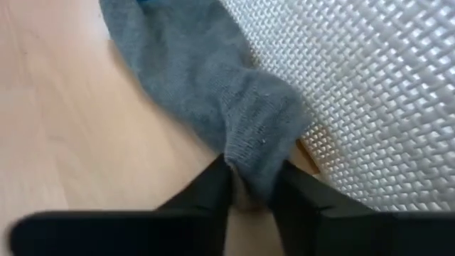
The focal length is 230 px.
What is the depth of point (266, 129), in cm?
9.1
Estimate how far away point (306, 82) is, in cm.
10.5
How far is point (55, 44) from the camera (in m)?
0.119
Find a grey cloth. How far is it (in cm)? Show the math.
Position in the image: (178, 36)
Endpoints: (169, 112), (247, 45)
Size in the image = sqrt((247 - 169)^2 + (112 - 45)^2) = 103 px
Physical size: about 5.6 cm
Depth = focal length * physical size / size in the image = 230 * 5.6 / 103 = 12.5 cm
